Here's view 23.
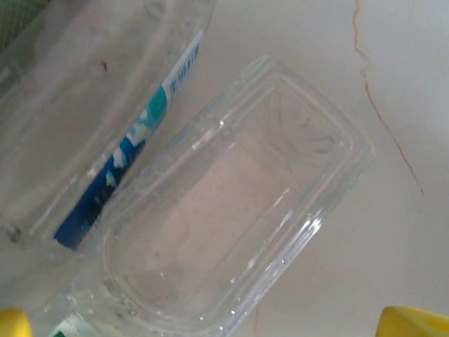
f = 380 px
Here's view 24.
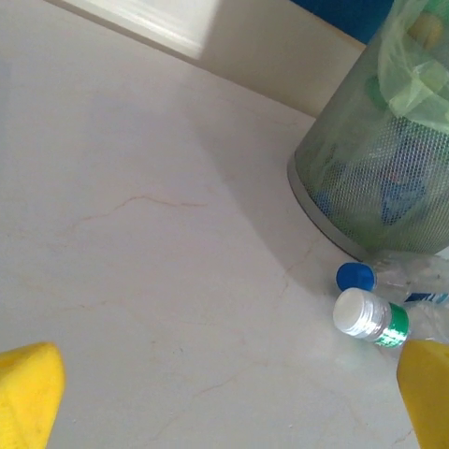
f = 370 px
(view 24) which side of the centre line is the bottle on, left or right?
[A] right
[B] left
[A]

